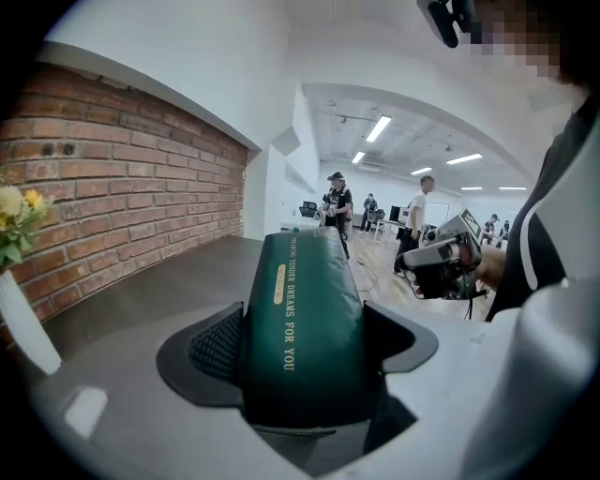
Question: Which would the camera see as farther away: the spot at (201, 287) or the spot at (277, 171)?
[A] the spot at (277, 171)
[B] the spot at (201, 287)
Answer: [A] the spot at (277, 171)

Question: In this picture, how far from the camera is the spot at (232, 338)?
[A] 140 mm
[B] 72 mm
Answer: [B] 72 mm

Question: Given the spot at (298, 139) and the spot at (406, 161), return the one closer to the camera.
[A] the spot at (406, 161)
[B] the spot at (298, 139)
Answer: [B] the spot at (298, 139)

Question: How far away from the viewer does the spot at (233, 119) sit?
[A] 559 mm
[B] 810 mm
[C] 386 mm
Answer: [A] 559 mm

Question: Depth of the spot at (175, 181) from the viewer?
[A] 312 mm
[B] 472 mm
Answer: [B] 472 mm

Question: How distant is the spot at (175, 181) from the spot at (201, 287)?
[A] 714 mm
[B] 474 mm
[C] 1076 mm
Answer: [B] 474 mm

